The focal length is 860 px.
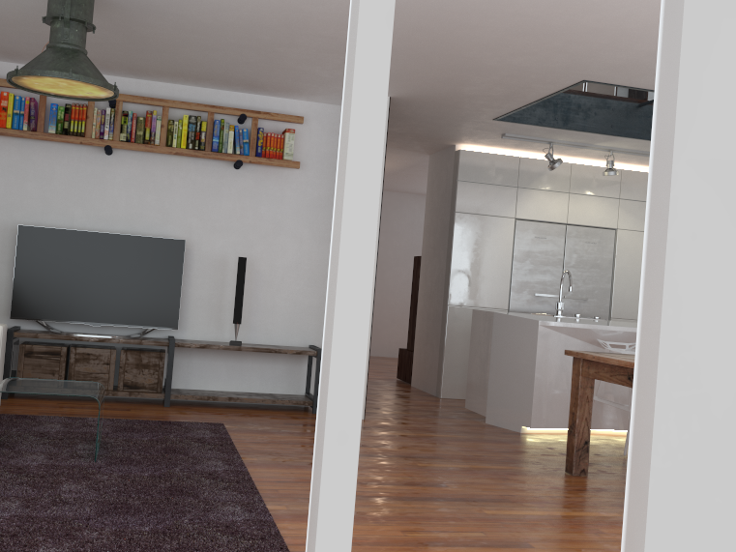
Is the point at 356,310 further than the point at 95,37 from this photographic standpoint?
No

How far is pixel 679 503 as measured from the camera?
7.36 feet

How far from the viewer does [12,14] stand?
5172mm

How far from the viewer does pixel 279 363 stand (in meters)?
6.99

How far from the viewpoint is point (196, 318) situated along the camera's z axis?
682 cm

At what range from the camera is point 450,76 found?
5907 millimetres

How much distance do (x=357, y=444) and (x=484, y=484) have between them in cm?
282

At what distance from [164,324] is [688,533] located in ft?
16.2

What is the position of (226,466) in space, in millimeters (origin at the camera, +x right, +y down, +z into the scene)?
(-737, 993, 4461)

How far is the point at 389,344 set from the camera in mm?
13033

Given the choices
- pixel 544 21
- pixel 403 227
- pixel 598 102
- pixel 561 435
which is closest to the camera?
pixel 544 21

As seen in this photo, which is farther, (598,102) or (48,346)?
(598,102)

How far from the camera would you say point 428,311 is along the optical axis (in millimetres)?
8915

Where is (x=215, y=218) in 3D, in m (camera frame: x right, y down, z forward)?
(-1.23, -0.46, 6.85)

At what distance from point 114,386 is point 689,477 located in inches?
205

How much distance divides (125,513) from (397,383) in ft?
20.1

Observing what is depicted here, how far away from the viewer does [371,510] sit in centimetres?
391

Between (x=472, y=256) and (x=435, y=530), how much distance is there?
16.4 ft

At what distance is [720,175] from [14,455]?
3.57m

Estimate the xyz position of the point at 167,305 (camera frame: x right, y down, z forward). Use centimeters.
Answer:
(-154, 23, 658)

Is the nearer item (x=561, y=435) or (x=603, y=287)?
(x=561, y=435)

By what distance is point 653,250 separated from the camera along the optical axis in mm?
2285

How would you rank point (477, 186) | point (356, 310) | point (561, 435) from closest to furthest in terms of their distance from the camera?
point (356, 310) < point (561, 435) < point (477, 186)
